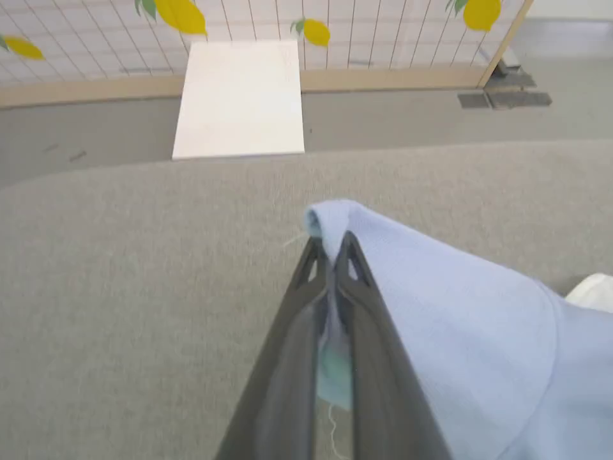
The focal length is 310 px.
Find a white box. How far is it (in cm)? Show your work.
Position in the image: (240, 96)
Endpoints: (180, 100), (301, 95)
Apparent size = √((301 - 180)² + (100 - 95)²) = 121 px
Physical size ≈ 22.5 cm
Depth = focal length × physical size / apparent size = 310 × 22.5 / 121 = 57.6 cm
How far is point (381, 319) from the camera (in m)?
0.070
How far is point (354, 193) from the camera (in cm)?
24.9
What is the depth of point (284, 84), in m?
0.596
